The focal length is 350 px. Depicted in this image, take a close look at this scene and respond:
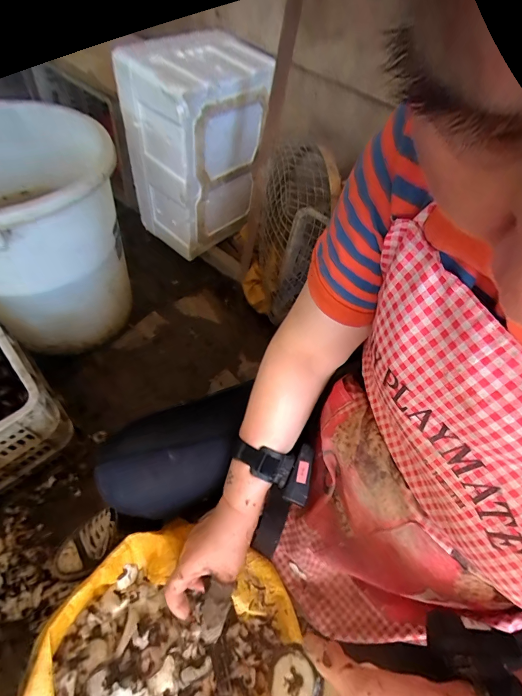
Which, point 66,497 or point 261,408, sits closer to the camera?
point 261,408

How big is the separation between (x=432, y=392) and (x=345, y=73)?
941 mm

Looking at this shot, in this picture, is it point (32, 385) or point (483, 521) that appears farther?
point (32, 385)

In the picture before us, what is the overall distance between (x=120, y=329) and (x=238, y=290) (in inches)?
15.85

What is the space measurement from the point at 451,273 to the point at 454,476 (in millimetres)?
139

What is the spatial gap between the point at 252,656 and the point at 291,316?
1.337 feet

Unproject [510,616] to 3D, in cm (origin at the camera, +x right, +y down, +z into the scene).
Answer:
(25.1, 27.0, 34.7)

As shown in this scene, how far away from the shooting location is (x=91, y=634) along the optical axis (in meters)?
0.411

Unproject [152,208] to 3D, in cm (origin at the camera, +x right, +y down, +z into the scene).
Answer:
(-35.1, -45.1, 111.4)

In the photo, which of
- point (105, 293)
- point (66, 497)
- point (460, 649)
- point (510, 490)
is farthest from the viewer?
point (105, 293)

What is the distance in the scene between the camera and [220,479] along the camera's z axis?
0.430m

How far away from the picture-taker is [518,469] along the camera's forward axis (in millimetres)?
210

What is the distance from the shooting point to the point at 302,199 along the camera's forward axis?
2.282 feet

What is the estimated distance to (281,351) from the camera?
393 millimetres

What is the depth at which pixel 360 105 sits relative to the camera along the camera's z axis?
868 mm

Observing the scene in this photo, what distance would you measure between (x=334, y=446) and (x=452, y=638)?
18.7cm

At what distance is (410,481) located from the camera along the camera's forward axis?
1.005ft

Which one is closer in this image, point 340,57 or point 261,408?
point 261,408

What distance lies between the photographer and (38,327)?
0.873m

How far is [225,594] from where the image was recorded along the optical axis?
1.204 ft

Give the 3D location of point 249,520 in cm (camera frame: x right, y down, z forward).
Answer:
(-1.3, 19.3, 38.7)

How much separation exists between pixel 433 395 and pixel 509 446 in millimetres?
49

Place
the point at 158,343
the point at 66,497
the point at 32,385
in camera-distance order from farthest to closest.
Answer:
1. the point at 158,343
2. the point at 66,497
3. the point at 32,385
